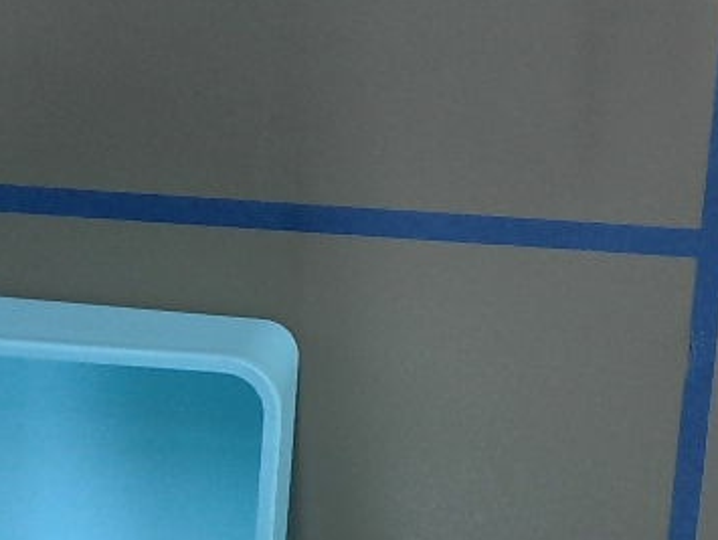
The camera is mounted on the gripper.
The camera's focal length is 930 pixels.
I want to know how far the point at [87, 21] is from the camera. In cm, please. 33.2 cm.
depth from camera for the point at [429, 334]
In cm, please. 34.0 cm.
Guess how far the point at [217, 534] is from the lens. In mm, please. 346 mm.
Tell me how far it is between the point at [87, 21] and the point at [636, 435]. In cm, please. 24.7 cm.
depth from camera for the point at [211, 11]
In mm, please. 329 mm.
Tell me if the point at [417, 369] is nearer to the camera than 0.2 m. No.
